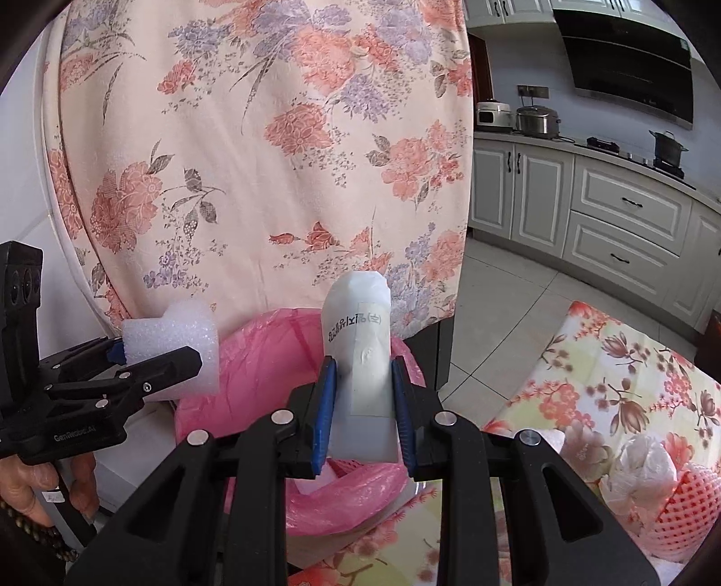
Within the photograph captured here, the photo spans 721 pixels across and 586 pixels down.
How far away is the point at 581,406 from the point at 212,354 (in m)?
0.362

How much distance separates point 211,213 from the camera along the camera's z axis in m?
0.292

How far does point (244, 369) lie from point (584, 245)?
1708 mm

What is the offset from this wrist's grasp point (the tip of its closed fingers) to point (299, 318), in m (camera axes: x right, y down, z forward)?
(-0.075, -0.013, 0.193)

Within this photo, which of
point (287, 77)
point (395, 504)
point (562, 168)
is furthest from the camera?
point (562, 168)

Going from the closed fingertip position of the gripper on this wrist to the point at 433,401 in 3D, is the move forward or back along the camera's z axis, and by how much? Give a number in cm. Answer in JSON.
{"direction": "back", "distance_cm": 4.0}

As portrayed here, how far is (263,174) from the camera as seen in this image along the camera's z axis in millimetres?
311

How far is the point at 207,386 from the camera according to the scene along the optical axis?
0.156 meters

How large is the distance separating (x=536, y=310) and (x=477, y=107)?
1.411 m

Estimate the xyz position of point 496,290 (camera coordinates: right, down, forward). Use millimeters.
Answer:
(742, -44, 1407)

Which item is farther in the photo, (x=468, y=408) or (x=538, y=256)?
(x=538, y=256)

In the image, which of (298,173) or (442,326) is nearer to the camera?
(298,173)

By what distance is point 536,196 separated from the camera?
132.9 cm

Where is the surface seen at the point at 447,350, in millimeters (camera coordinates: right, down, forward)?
(262, 160, 818)

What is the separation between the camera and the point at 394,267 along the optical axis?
1.651ft

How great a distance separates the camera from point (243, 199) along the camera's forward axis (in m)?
0.310

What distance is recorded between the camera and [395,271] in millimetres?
508

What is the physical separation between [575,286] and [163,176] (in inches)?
72.17

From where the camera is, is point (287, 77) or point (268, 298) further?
point (268, 298)

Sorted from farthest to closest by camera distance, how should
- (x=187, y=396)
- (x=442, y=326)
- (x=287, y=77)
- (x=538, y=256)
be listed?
(x=538, y=256)
(x=442, y=326)
(x=287, y=77)
(x=187, y=396)

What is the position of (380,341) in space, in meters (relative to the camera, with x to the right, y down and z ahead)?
(0.008, 0.018, 0.117)

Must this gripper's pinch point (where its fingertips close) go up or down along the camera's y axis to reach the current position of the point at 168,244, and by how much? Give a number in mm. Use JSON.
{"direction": "up", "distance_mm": 97}

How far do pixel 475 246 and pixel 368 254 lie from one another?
1.618 m

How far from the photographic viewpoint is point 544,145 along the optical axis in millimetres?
1119

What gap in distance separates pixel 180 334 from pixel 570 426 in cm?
35.9

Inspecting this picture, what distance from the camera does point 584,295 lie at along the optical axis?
3.994 ft

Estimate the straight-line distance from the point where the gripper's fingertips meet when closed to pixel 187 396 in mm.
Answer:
117
